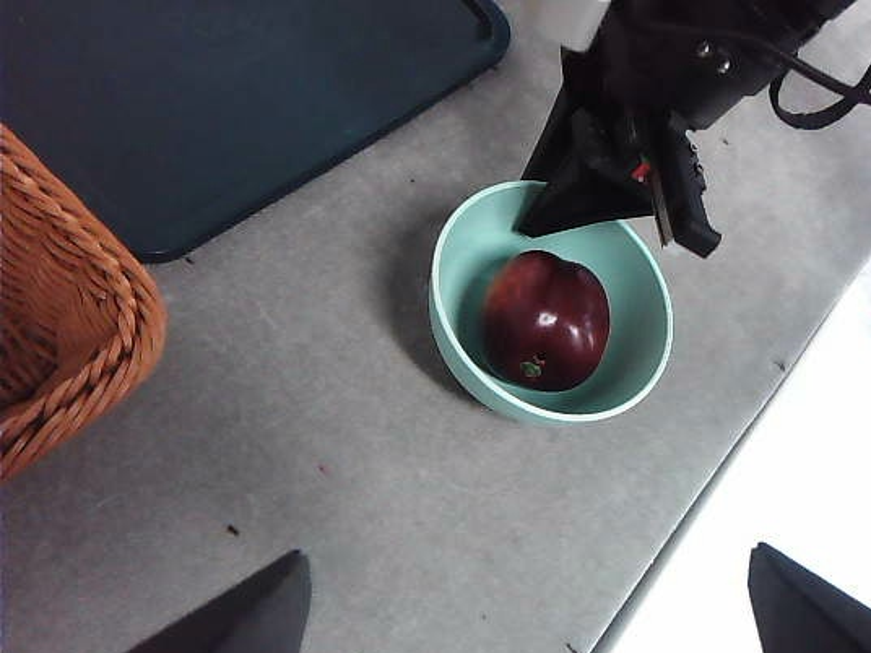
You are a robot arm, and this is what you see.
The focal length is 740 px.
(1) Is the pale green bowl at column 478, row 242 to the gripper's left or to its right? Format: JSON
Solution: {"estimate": "left"}
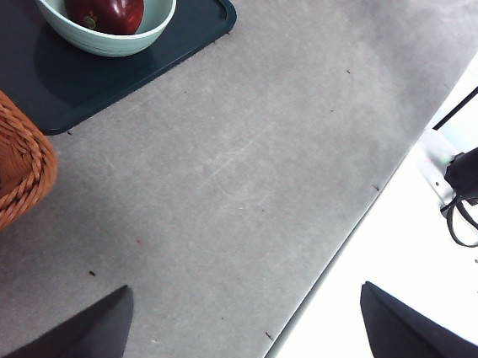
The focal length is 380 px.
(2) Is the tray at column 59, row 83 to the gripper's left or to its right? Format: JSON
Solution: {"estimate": "left"}
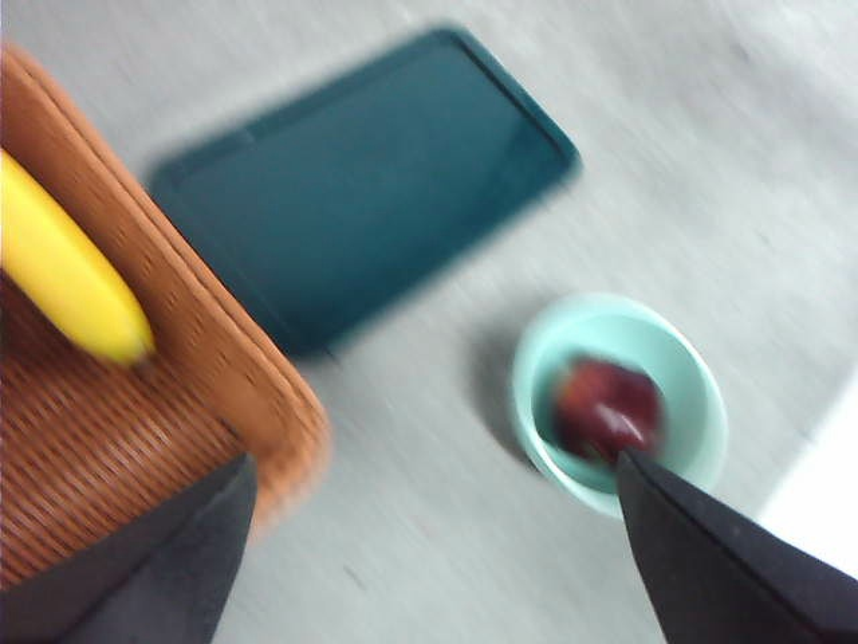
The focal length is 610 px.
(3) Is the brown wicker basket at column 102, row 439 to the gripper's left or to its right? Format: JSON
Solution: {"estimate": "left"}
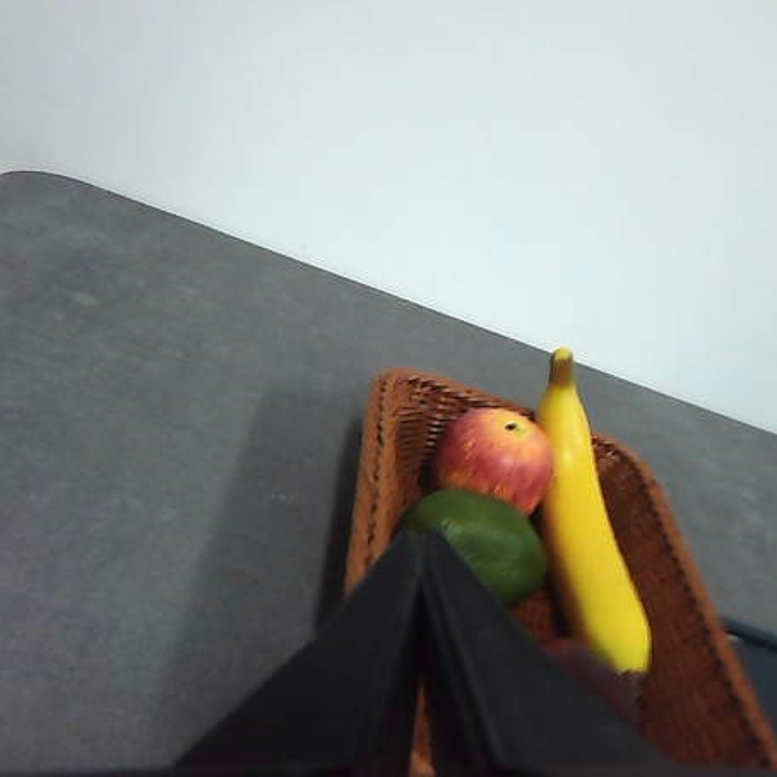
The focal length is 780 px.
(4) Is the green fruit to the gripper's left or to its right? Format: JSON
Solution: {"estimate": "right"}
